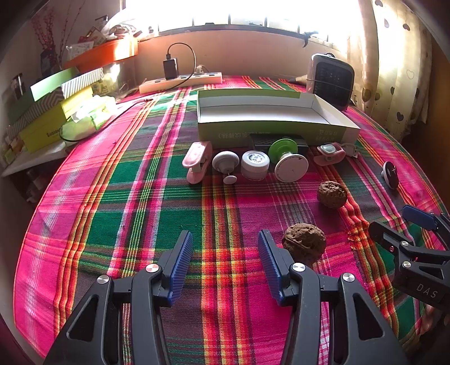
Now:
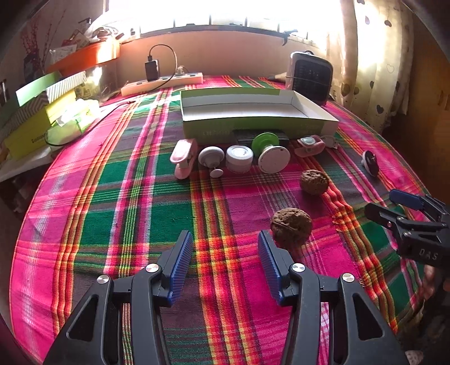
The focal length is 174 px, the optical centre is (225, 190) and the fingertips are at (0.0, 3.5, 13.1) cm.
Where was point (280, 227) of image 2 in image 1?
[292, 244]
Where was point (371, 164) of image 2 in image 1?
[391, 176]
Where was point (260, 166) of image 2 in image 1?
[277, 175]
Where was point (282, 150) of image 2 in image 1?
[300, 159]
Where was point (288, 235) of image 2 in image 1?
[299, 253]
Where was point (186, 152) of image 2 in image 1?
[200, 156]
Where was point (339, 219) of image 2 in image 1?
[355, 235]
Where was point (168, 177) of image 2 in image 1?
[180, 181]
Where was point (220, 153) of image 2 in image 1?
[235, 158]
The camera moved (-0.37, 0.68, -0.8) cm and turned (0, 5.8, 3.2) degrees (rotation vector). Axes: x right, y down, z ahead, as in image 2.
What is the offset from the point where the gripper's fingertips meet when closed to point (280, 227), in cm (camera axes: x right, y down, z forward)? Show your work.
Same point in image 1: (292, 244)
Lens distortion: too large to triangulate
Depth by eye ≈ 11.3 cm
Right of the camera ≈ 3.8 cm
Down from the camera ≈ 2.5 cm
From the fingertips = (right, down, depth) - fingertips = (3.8, 2.5, 11.3) - (0.0, 3.5, 13.1) = (3.8, -1.0, -1.8) cm
Would closing now pinch that exact spot? maybe
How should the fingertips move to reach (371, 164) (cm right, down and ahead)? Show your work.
Same point in image 1: (391, 176)
Lens distortion: too large to triangulate
Depth by eye ≈ 18.1 cm
Right of the camera ≈ 21.1 cm
Down from the camera ≈ -3.9 cm
From the fingertips = (right, down, depth) - fingertips = (21.1, -3.9, 18.1) - (0.0, 3.5, 13.1) = (21.1, -7.4, 5.0) cm
Would closing now pinch that exact spot? no
